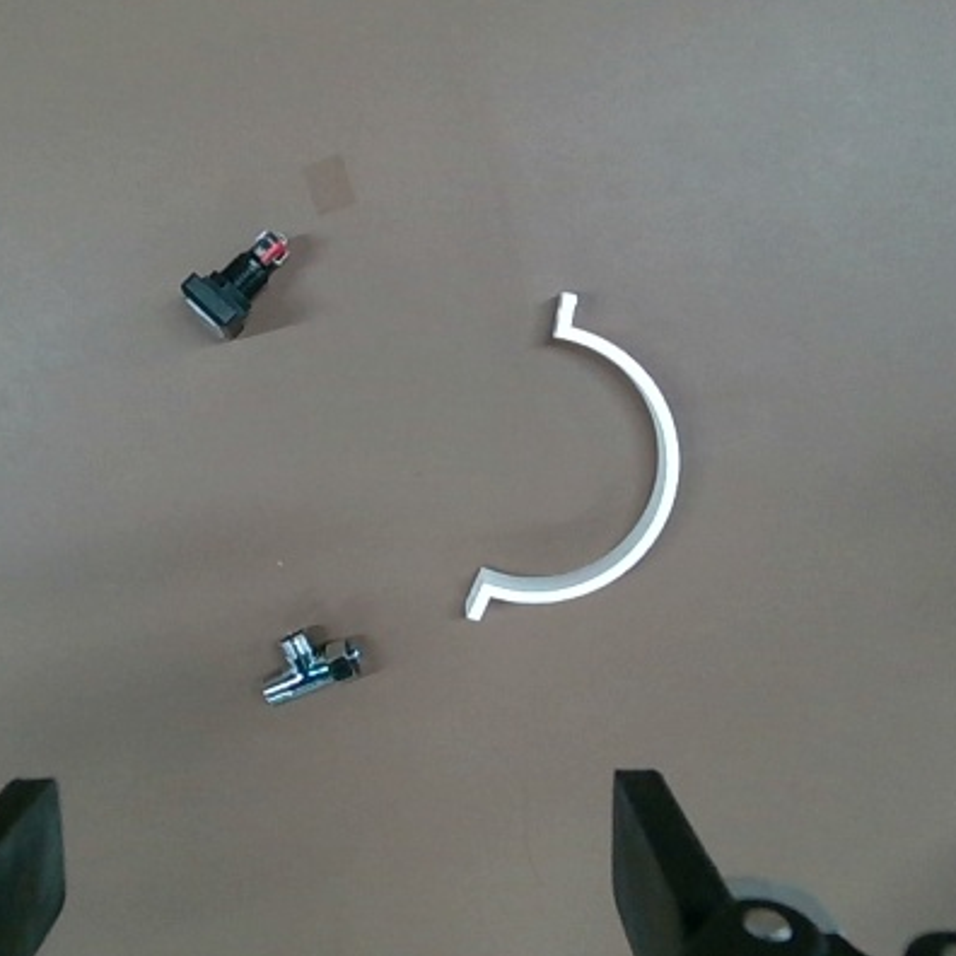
1. Which way should the end effector shift to line up with the white curved strip, left or right?
right
2. Say whether the arm needs to shift left or right to align with the small metal fitting at <315, 667>.
left
3. Tell me whether the jaws would still fall short of the white curved strip once pushed 30 cm along their axis. Yes or no?
yes
